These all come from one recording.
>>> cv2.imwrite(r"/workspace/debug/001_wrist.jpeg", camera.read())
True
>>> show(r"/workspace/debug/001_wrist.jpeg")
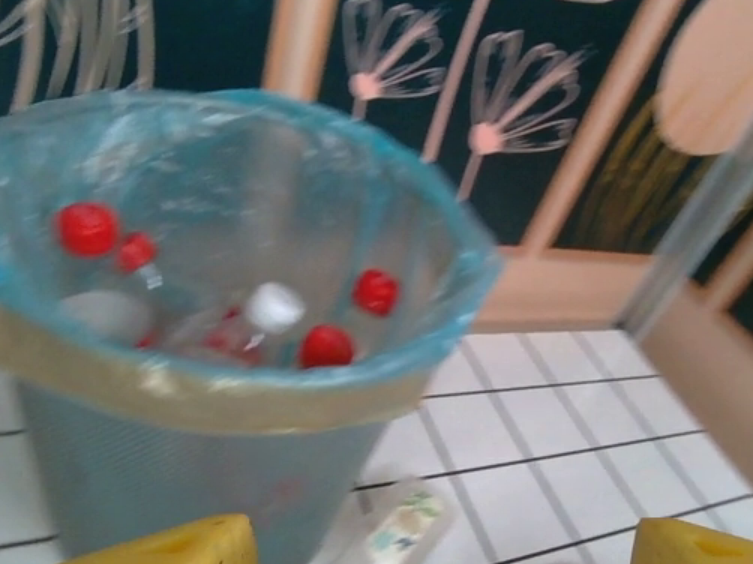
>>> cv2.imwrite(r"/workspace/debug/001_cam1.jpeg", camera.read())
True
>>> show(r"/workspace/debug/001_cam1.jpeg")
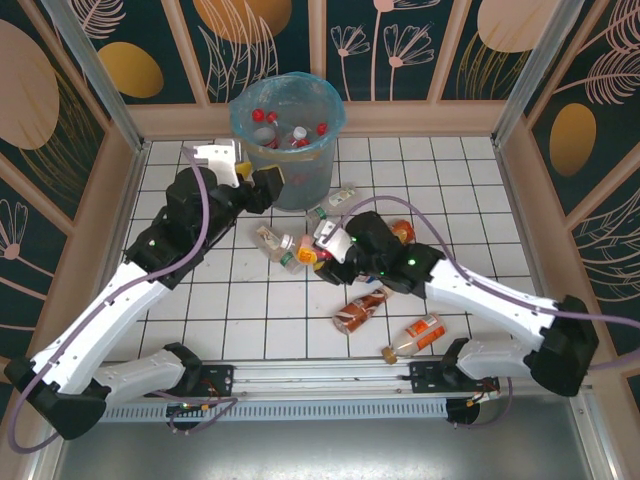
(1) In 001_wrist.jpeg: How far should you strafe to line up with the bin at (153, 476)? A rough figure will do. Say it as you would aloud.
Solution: fourteen centimetres left
